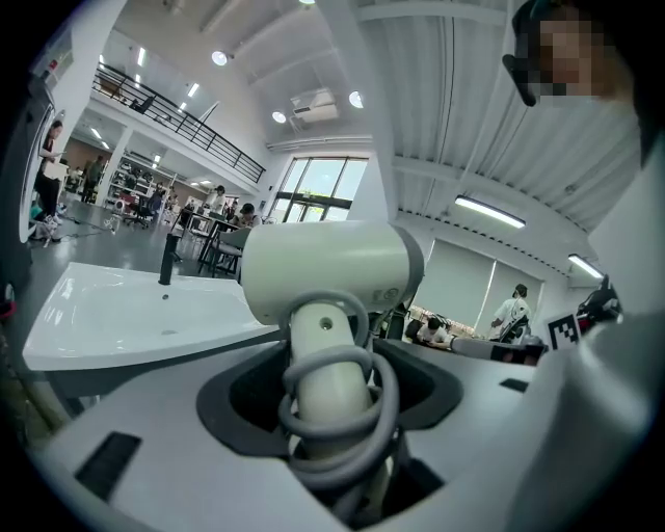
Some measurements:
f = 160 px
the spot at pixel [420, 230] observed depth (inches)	140.1
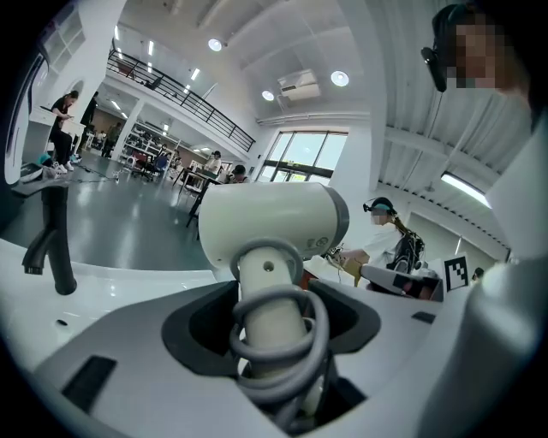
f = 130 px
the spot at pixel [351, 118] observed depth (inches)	132.3
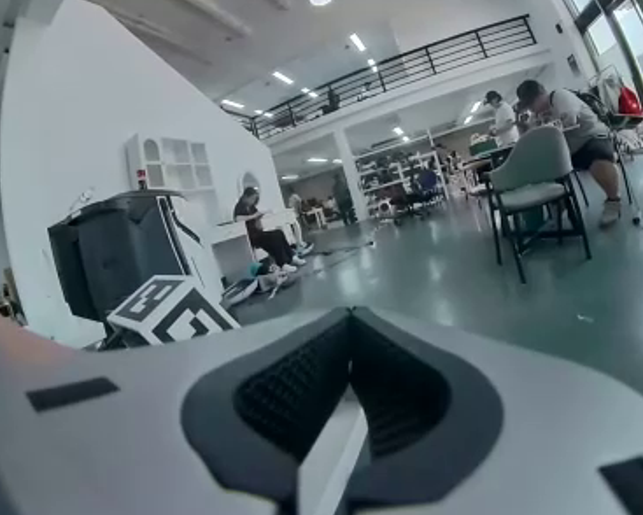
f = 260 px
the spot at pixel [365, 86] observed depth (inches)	207.5
